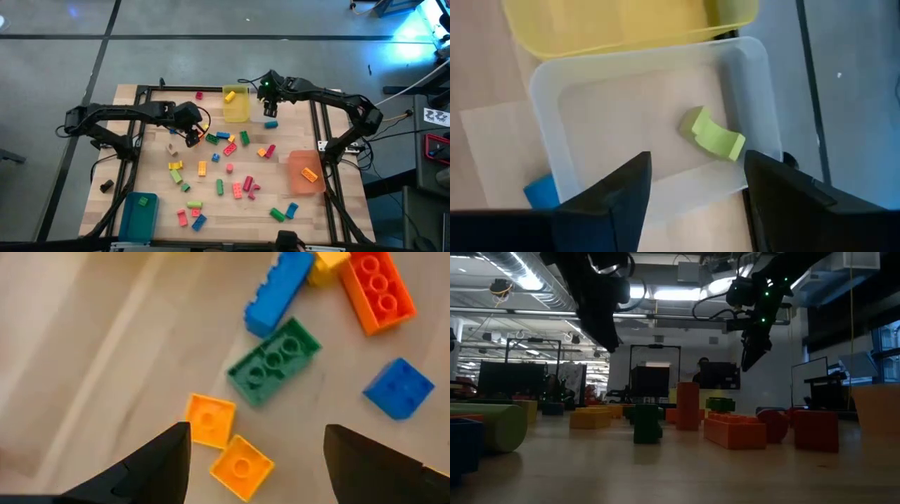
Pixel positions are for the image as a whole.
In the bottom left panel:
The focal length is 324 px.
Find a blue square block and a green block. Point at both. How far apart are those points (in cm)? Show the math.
Blue square block: at (397, 388), depth ≈ 22.3 cm
Green block: at (275, 359), depth ≈ 23.1 cm
Gap in the image plane ≈ 8.6 cm
Depth gap = 23.1 - 22.3 = 0.8 cm
Total distance = sqrt(gap in the image plane^2 + depth gap^2) = sqrt(8.6^2 + 0.8^2) = 8.6 cm
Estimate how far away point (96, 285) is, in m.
0.263
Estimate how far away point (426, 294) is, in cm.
25.5
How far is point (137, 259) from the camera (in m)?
0.266
